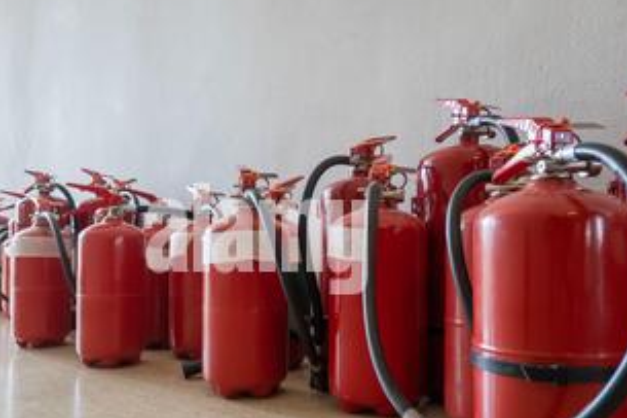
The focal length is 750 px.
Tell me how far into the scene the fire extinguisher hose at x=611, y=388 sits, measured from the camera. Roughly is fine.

79 cm

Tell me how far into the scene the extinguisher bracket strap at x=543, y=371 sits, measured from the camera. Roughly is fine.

91 cm

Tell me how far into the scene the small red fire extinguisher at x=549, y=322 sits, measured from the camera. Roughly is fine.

92 cm

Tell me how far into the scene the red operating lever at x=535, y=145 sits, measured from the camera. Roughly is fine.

98 cm

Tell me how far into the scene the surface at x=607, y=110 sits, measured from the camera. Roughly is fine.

137 cm

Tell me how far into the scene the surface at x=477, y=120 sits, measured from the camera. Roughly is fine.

138 cm

